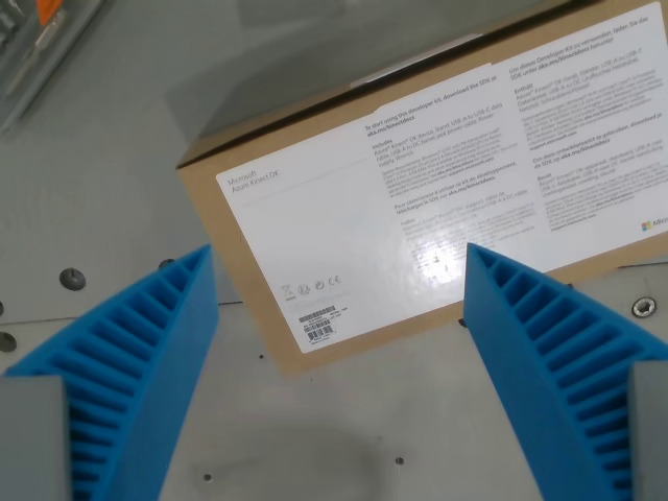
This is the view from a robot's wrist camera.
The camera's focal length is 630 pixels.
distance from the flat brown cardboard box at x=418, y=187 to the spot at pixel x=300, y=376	20.2 cm
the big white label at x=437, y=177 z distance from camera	35.7 cm
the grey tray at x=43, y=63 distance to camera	36.9 cm
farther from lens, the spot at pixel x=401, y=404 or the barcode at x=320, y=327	The spot at pixel x=401, y=404
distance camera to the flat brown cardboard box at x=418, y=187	35.9 cm
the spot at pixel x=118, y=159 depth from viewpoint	41.5 cm
